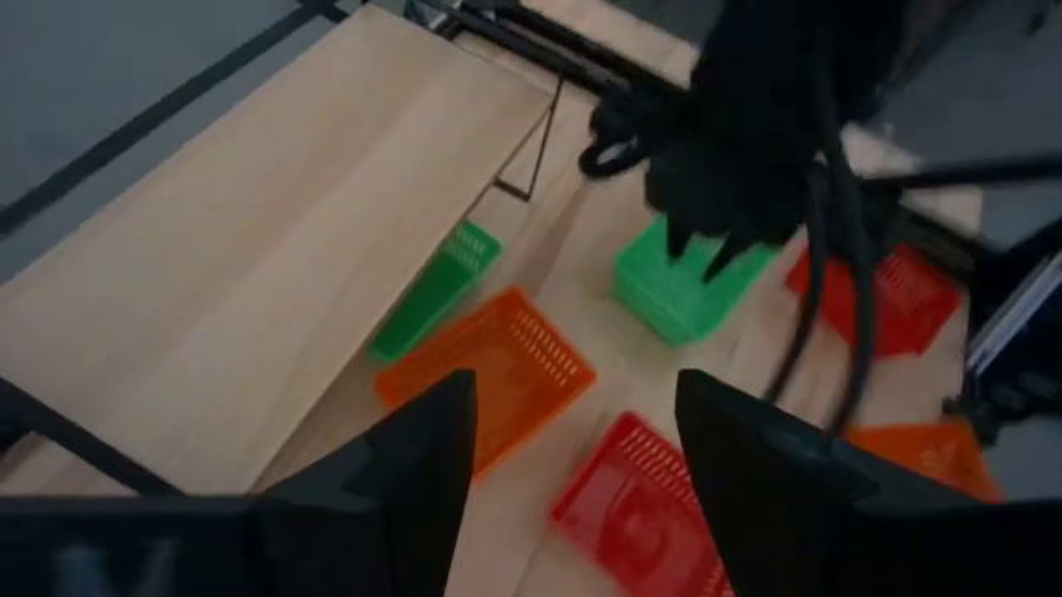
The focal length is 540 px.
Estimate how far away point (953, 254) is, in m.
0.666
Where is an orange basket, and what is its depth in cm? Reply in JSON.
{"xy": [503, 342], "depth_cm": 51.2}
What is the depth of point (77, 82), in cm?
156.1
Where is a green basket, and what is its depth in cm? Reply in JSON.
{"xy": [458, 266], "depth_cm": 51.9}
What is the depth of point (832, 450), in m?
0.072
